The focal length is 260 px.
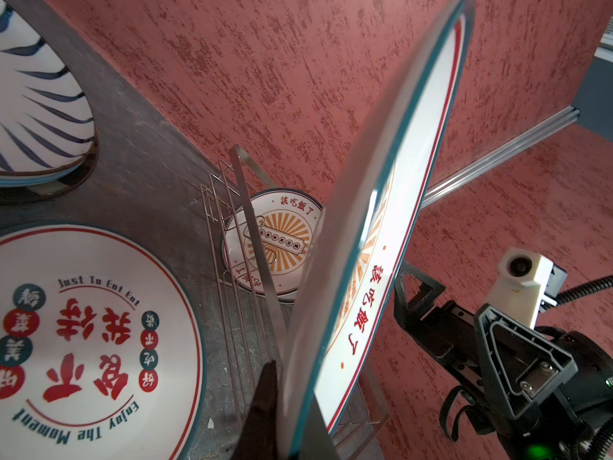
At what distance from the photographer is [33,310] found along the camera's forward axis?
0.16 m

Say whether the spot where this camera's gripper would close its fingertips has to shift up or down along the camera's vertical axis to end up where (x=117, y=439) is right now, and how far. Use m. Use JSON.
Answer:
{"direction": "down", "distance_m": 0.089}

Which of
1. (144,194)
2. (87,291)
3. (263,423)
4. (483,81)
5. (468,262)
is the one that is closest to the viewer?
(263,423)

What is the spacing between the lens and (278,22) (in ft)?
1.49

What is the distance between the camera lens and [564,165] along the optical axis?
85.5 centimetres

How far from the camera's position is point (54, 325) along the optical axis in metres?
0.17

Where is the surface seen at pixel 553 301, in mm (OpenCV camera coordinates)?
(233, 64, 269)

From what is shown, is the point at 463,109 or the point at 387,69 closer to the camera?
the point at 387,69

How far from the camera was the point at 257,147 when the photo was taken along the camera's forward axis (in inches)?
24.34

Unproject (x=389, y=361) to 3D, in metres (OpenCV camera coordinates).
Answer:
(0.249, 0.377, 0.822)

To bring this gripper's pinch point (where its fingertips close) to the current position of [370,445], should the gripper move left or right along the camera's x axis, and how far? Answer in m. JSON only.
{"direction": "right", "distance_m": 0.024}

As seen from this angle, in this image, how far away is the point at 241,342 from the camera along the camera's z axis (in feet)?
1.18

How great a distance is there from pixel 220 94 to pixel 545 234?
93.8 cm

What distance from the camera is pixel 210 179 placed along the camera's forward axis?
514 millimetres

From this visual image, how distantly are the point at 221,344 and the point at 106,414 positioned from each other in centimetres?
15.5

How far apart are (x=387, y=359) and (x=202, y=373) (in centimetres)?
71.7

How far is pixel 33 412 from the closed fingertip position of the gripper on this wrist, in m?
0.17

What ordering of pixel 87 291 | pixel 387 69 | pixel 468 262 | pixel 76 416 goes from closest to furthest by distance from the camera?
pixel 76 416
pixel 87 291
pixel 387 69
pixel 468 262

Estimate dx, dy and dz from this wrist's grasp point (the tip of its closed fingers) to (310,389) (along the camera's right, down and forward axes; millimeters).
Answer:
(10, -13, -28)

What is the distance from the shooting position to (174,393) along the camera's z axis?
0.724 feet

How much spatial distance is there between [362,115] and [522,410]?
0.58m

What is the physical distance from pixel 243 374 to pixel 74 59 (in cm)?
46.0

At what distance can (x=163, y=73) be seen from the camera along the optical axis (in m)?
0.45

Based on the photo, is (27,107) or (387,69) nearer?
(27,107)

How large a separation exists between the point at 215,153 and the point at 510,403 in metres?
0.61

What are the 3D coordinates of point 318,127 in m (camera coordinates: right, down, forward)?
(0.027, -0.233, 0.633)

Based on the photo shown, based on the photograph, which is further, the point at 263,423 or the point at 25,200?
the point at 25,200
